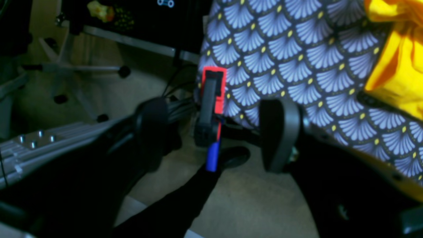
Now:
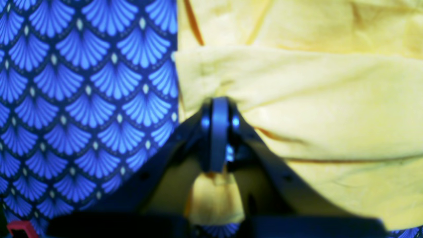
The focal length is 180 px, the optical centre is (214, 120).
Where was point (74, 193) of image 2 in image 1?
[281, 54]
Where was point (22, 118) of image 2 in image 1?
out of view
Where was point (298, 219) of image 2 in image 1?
on the gripper
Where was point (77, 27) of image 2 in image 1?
out of view
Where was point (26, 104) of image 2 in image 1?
out of view
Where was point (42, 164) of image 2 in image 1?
[271, 26]
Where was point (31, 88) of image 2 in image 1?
out of view
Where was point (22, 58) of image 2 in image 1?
out of view
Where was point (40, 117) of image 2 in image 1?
out of view
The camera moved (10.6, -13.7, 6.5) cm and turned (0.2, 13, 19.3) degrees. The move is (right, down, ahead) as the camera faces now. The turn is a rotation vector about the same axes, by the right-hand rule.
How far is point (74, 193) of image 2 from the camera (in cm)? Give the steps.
Same point in image 1: (281, 54)
Lens distortion: small
Without the rotation = (281, 54) rotated by (-0.2, -13, -19.3) degrees = (214, 46)
Shift in y = 46 - 193 = -147 px
Pixels from centre = 46 - 120 = -74 px
Depth = (focal length * move down - pixels from centre * move ahead) / shift = (180 * (-13.7) - (-74) * 6.5) / (-147) = (-2466 - (-481)) / (-147) = -1985 / (-147) = 13.5 cm
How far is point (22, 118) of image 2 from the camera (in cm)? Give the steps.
Same point in image 1: out of view, so can't triangulate
Depth ~ 11.9 cm
